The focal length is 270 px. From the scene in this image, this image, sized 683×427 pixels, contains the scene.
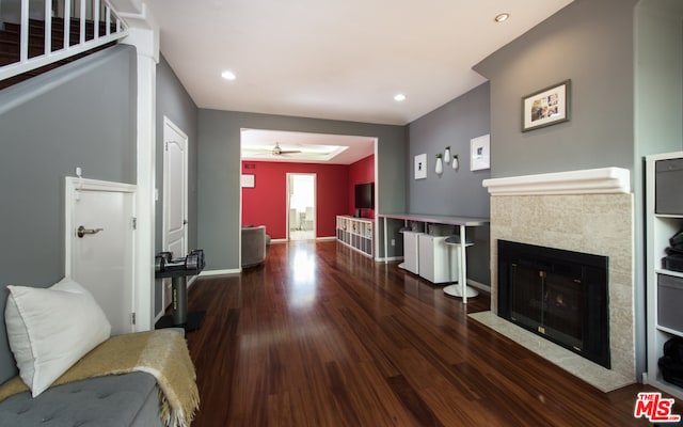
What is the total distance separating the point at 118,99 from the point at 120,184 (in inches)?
23.9

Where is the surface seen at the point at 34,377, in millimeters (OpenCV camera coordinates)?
(-1114, 595, 981)

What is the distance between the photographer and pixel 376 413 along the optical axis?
4.76ft

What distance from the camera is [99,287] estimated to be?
1.74m

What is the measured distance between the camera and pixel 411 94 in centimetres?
383

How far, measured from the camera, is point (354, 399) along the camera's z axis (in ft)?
5.11

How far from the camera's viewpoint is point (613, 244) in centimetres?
180

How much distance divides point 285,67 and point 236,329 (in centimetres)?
279

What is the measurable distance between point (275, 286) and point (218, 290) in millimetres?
736

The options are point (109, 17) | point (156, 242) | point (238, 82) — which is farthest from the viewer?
point (238, 82)

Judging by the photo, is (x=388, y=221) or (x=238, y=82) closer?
(x=238, y=82)

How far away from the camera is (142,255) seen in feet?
7.13

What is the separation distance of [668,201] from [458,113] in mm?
2696

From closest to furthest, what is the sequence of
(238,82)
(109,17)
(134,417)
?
(134,417), (109,17), (238,82)

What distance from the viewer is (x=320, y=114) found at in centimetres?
467

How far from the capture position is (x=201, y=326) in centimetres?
253

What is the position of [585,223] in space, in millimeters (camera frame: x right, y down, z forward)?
(1758, 73, 1948)

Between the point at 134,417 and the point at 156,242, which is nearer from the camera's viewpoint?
the point at 134,417

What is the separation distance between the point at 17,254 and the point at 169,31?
2.20 m

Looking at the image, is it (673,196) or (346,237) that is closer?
(673,196)

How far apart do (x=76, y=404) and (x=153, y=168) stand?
5.90 feet

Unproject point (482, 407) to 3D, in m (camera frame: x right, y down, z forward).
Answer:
(0.78, 1.07, 1.50)

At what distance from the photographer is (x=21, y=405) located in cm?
91
